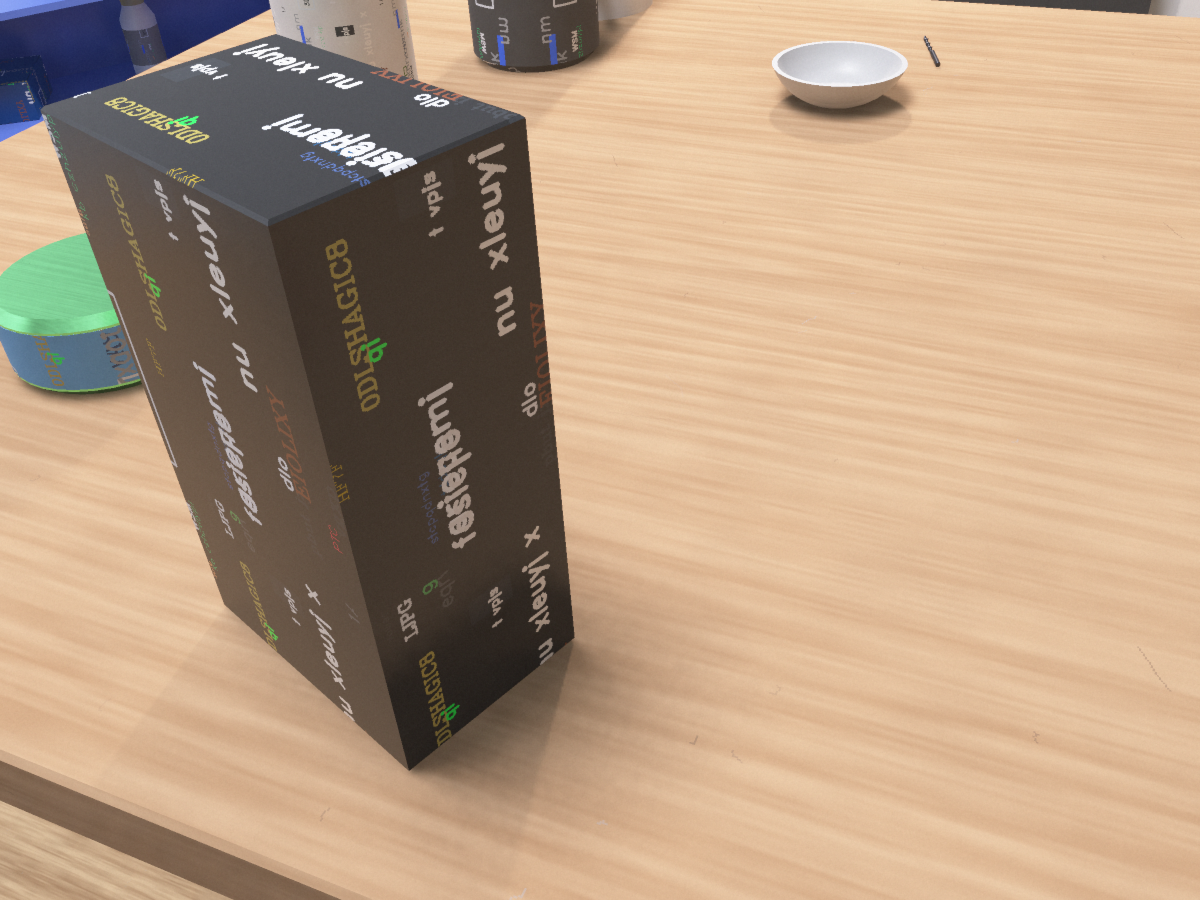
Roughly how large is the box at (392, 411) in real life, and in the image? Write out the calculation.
Actual size ≈ 18.2 cm
Endpoints: (255, 40), (499, 697)
Size in pixels = sqrt((499 - 255)^2 + (697 - 40)^2) = 701 px
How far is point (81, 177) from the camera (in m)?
0.248
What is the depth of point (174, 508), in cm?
38.2
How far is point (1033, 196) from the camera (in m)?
0.537
